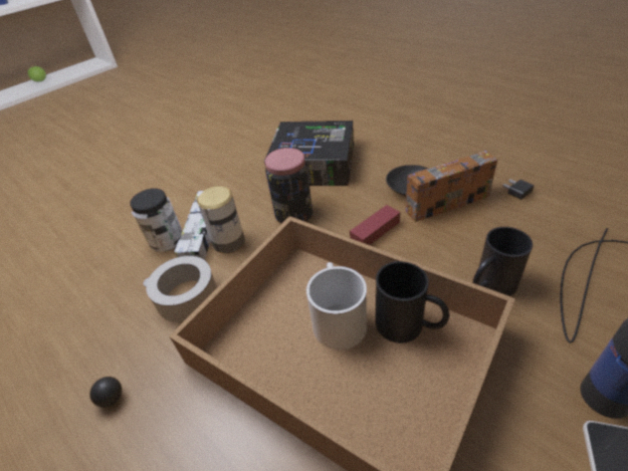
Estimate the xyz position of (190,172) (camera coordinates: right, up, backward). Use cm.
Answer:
(-31.5, 16.0, -105.8)

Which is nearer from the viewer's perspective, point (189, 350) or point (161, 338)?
point (189, 350)

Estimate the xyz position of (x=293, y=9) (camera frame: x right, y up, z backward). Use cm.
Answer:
(-10.5, 114.6, -209.9)

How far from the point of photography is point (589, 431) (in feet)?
1.681

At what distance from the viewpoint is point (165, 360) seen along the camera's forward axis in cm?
65.6

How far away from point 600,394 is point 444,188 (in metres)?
0.424

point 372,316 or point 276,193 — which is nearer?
point 372,316

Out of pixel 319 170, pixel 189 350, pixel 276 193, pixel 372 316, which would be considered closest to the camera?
pixel 189 350

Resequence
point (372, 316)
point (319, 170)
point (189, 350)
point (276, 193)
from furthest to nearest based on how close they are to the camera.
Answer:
point (319, 170), point (276, 193), point (372, 316), point (189, 350)

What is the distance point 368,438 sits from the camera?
1.762ft

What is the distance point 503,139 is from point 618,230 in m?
0.361

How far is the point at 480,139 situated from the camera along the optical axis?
3.411 ft

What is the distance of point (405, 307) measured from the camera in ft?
1.882

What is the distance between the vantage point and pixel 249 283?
71.6cm

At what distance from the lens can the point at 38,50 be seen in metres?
2.001

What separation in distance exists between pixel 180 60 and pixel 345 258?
53.61 inches

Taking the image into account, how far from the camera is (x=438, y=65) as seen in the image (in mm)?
1407

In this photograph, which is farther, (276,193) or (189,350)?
(276,193)

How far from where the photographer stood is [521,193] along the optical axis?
0.846 metres

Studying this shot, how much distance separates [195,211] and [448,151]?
617mm

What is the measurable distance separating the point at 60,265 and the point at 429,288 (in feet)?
2.390

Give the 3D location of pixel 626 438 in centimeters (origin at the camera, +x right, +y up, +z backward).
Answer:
(38.1, -24.8, -50.2)

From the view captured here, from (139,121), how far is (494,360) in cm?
120.4
